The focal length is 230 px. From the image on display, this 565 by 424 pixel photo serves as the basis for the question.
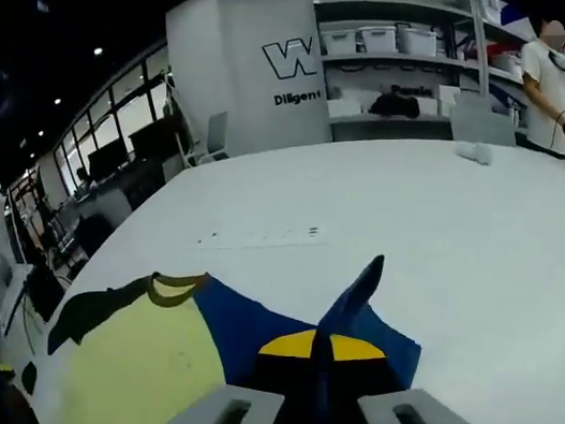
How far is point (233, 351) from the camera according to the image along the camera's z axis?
0.210 m

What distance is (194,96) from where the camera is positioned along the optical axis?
209.7 centimetres

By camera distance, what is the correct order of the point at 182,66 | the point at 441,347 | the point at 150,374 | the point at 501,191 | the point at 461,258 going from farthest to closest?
the point at 182,66 → the point at 501,191 → the point at 461,258 → the point at 150,374 → the point at 441,347

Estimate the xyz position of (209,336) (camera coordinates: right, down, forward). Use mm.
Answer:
(-93, 146, 233)

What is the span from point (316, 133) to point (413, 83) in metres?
1.255

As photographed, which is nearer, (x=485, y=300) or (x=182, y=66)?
(x=485, y=300)

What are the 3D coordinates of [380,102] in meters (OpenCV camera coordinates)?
(0.806, -0.976, 1.672)

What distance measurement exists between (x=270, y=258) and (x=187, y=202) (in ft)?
1.385

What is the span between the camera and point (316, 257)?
32.2 centimetres

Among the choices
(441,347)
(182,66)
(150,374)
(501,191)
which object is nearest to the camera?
(441,347)

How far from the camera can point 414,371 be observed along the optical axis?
0.142 m

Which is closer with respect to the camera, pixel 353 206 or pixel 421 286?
pixel 421 286

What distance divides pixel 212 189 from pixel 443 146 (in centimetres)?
81.8

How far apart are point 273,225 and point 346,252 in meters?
0.155

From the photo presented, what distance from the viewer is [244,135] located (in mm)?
2555

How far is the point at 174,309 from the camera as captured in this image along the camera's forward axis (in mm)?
282

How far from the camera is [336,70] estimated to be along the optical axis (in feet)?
6.595

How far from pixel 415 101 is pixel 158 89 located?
3494 millimetres

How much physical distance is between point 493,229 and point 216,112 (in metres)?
2.442

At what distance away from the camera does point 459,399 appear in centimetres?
9.9

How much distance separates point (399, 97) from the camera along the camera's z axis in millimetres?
1557

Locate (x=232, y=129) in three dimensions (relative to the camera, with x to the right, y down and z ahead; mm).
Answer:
(-570, -904, 2330)
